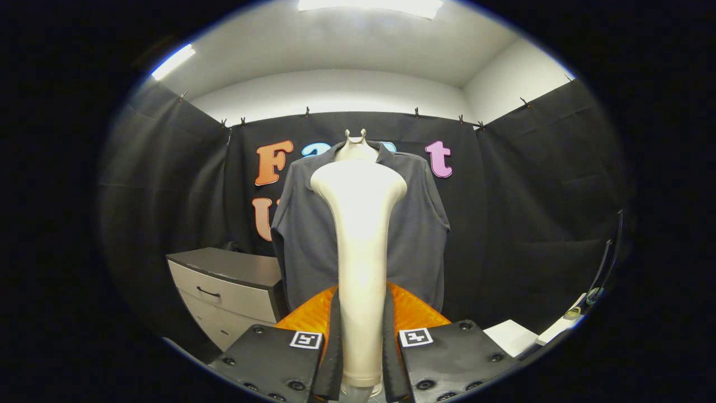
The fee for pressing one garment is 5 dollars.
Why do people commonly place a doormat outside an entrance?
People place a doormat there so that visitors can wipe dirt from their shoes before entering.
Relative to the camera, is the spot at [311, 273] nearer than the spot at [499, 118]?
yes
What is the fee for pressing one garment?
The fee for pressing one garment is 5 dollars.
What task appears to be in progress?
Steaming a hanging shirt.
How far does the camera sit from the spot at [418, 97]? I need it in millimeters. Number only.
1621
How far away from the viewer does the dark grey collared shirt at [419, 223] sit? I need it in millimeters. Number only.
451
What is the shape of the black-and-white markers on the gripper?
The markers are roughly square.
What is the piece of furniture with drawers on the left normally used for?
It is normally used for storing belongings.
